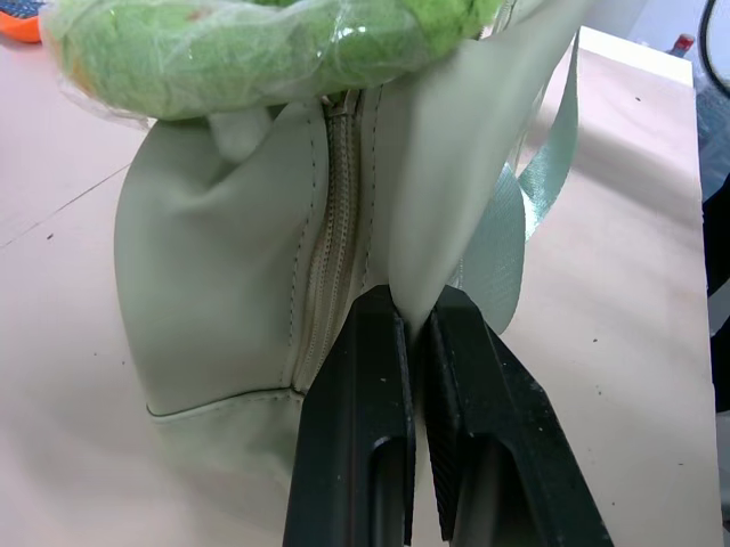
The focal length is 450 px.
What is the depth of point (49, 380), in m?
0.194
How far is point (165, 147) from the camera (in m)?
0.091
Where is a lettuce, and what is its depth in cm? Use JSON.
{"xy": [262, 46], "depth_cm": 7.0}
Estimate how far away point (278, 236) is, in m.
0.097
